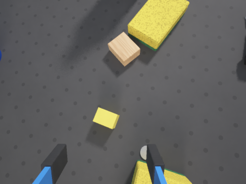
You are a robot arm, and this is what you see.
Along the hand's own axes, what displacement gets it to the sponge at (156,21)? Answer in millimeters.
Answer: About 69 mm to the right, 137 mm up and 136 mm forward.
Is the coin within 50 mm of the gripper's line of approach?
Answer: No
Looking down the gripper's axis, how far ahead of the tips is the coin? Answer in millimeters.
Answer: I'd say 78 mm.
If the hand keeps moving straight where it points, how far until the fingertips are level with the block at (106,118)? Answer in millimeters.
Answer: 80 mm in the pointing direction.
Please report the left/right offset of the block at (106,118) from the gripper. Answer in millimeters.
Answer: Approximately 9 mm to the left.
